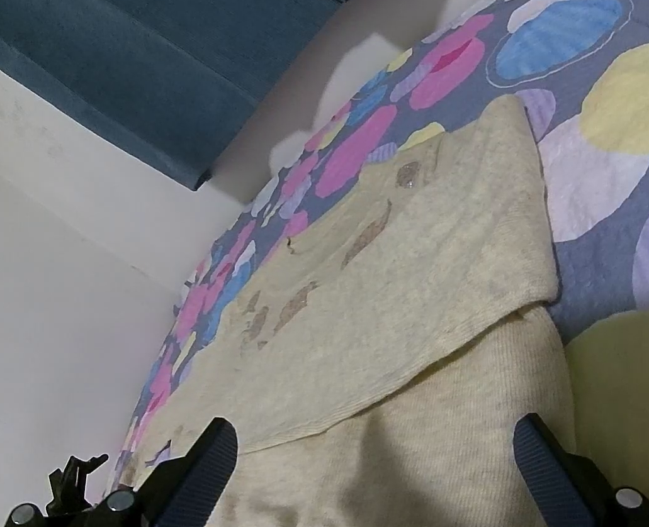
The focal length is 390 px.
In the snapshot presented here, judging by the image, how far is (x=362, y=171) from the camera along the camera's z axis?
0.39 m

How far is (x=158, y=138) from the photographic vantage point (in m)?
0.72

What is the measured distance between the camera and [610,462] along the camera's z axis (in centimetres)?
7.0

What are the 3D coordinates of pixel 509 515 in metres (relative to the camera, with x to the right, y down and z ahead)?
(0.048, 0.066, 0.078)

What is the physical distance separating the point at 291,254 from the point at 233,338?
4.36 inches

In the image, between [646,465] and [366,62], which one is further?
[366,62]

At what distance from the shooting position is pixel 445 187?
22.1cm

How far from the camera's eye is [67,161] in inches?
39.08

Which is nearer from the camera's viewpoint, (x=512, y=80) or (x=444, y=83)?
(x=512, y=80)

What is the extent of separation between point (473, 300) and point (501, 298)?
1.3 cm

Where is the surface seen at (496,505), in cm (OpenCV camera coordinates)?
(4.6, 6.6, 8.3)

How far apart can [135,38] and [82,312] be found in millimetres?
908

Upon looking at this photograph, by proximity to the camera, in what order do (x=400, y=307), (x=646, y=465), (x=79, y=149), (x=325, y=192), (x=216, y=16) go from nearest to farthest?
(x=646, y=465)
(x=400, y=307)
(x=325, y=192)
(x=216, y=16)
(x=79, y=149)

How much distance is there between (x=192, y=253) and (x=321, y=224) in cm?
87.9

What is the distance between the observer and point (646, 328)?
3.15 inches

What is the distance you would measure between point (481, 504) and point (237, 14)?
734 millimetres

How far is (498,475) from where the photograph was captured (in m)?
0.09

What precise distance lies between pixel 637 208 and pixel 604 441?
0.09 m

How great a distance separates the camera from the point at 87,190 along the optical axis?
106.9 centimetres

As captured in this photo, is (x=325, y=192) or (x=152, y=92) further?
(x=152, y=92)

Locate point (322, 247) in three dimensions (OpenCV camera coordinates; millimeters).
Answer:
(-2, -14, 342)

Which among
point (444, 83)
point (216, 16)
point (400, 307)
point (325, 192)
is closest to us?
point (400, 307)

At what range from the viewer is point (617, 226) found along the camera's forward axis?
11.1 cm
